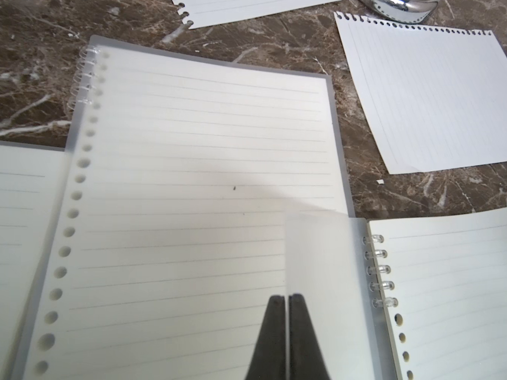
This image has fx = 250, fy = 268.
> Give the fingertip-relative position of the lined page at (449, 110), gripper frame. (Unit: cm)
17.7 cm to the right, 1.4 cm up, 20.5 cm forward.
